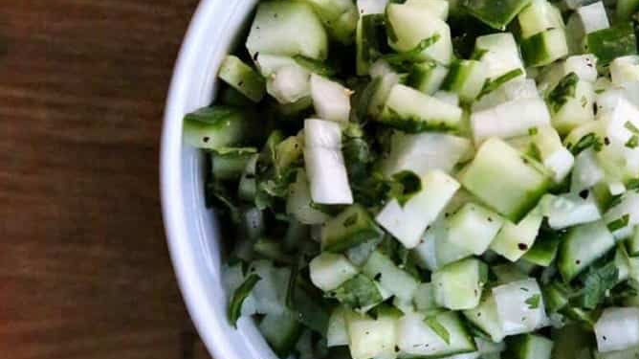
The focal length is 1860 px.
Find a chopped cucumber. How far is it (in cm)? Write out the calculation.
Pixel: (513, 181)
Endpoints: (473, 159), (539, 200)
Apparent span = √((539 − 473)² + (200 − 159)²) = 78 px
Real span ≈ 1.2 cm
Depth = focal length × real span ÷ apparent span = 1860 × 1.2 ÷ 78 = 28.6 cm
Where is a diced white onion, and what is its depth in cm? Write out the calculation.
Pixel: (325, 163)
Endpoints: (317, 120), (334, 204)
Apparent span = √((334 − 317)² + (204 − 120)²) = 86 px
Real span ≈ 1.4 cm
Depth = focal length × real span ÷ apparent span = 1860 × 1.4 ÷ 86 = 30.3 cm
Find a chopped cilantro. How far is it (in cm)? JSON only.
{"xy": [241, 298], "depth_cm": 30.9}
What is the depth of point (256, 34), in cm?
31.1
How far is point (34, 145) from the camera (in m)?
0.346
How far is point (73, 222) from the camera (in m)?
0.346
